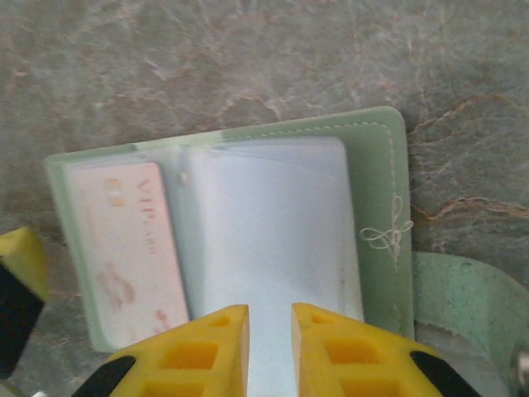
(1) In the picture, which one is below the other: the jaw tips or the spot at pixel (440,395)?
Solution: the spot at pixel (440,395)
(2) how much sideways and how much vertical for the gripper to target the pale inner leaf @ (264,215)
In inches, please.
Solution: 0.1 to the left / 0.9 up
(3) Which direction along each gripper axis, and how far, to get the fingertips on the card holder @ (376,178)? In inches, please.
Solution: 1.2 to the right / 1.5 up / 0.5 forward
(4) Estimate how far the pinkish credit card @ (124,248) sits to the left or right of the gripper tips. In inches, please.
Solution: 2.4 to the left
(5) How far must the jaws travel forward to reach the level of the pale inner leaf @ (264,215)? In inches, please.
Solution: 0.7
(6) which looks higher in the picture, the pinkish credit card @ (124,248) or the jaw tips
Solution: the pinkish credit card @ (124,248)
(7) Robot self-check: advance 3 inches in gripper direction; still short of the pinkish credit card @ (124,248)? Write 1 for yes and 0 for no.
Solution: 0
